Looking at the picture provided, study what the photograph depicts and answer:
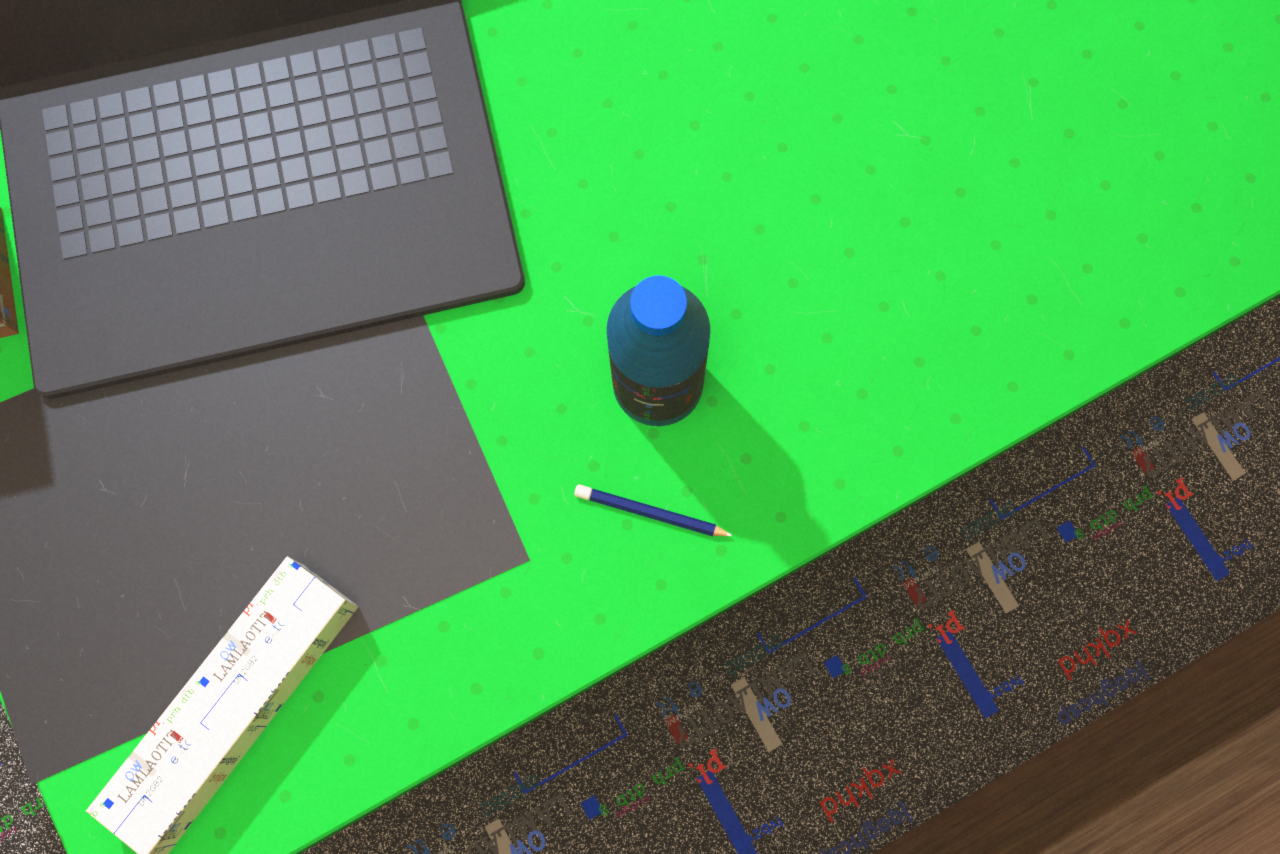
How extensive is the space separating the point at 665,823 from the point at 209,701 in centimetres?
90.1

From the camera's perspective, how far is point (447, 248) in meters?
0.872

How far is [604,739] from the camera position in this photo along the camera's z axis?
1.598 metres

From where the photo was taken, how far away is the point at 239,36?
2.957ft

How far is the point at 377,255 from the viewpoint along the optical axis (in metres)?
0.871

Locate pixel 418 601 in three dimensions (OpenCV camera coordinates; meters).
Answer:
(-0.139, 0.110, 0.829)

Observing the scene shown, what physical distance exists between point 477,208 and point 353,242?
8.5 cm

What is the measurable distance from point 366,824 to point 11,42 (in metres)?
1.019

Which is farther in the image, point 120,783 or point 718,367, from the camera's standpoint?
point 718,367

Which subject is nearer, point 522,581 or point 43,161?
point 522,581

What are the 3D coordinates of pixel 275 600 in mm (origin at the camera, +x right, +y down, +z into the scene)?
(-218, 104, 791)

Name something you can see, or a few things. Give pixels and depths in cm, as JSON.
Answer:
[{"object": "box", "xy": [222, 710], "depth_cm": 77.6}, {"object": "pencil", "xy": [649, 511], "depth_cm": 83.4}]

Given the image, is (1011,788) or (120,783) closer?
(120,783)

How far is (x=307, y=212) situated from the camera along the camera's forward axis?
87.9 cm

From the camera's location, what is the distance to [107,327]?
2.826 ft

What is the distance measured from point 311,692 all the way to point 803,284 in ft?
1.344

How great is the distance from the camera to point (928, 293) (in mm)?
874

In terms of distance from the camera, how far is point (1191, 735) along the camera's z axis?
3.984ft
